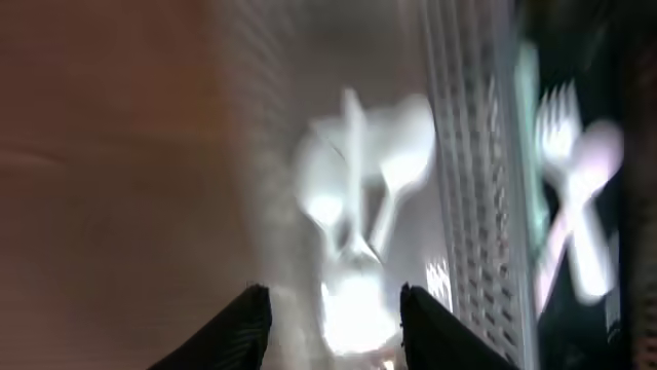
<question>For this image, is pixel 334,77 less than 5.1 inches away from the camera? Yes or no?</question>
<answer>No</answer>
<question>Let me know the depth of pixel 136,47. [inches]</question>
<answer>Pixel 136,47 lies at roughly 9.2 inches from the camera.</answer>
<question>Guess how far pixel 233,352 is from the lens. [inches]</question>
<answer>The z-distance from the camera to pixel 233,352 is 2.7 inches.</answer>
<question>the depth at pixel 179,229? [inches]</question>
<answer>The camera sees pixel 179,229 at a depth of 9.9 inches.</answer>
<question>Pixel 513,316 closer than 20 inches to the lens? Yes or no?</question>
<answer>Yes</answer>
